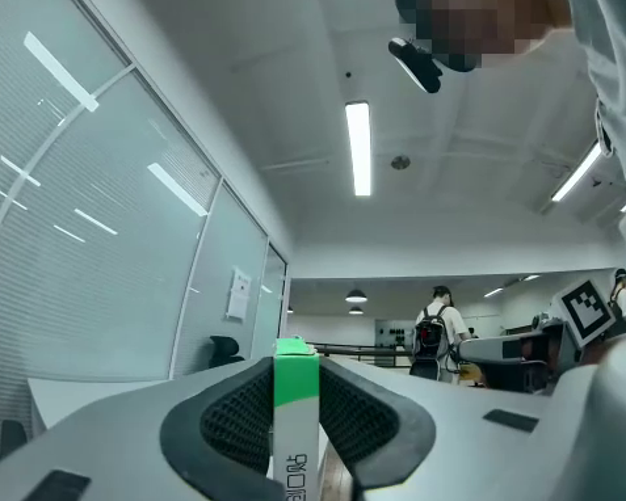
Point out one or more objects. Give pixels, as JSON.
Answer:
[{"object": "bandage box", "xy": [294, 428]}]

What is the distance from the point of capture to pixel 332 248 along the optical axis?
389.1 cm

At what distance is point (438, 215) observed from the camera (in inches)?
150.49

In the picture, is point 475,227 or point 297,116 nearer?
point 297,116

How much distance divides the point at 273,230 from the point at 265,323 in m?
1.40

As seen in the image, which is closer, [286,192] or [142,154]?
[142,154]

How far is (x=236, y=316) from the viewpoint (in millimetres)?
1875

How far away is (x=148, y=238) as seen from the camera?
97.6 cm

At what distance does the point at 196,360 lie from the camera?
1.26 m

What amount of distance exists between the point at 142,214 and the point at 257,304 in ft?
5.61

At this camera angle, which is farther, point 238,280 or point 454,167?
point 454,167

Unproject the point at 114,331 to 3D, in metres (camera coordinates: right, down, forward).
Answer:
(-1.039, 0.416, 0.701)

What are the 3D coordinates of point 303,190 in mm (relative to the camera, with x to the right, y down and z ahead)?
(-169, -1168, 3796)

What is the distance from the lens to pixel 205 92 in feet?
4.63

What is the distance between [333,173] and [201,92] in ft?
8.03

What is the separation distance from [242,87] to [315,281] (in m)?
3.29

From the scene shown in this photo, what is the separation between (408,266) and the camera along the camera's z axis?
11.314ft

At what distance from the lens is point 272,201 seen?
2.95 m
